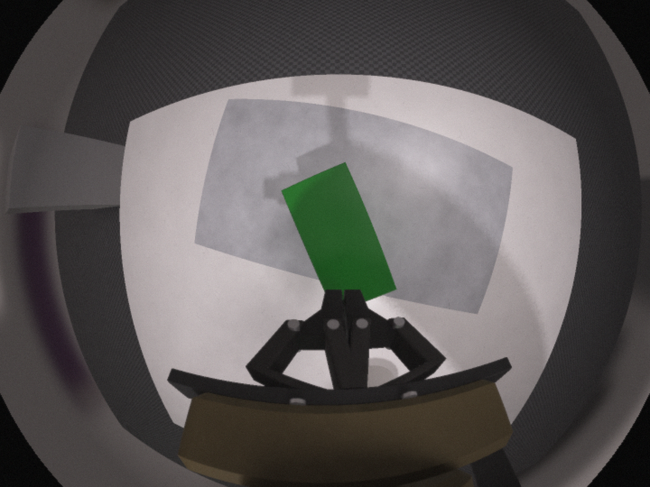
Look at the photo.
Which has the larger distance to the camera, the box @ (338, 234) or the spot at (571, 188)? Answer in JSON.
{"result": "spot at (571, 188)"}
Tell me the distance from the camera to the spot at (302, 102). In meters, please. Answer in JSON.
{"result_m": 0.234}
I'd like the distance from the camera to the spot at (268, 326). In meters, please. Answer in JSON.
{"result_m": 0.274}
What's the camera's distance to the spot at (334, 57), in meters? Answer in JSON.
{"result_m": 1.049}
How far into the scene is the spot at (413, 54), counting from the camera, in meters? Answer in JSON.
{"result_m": 0.988}
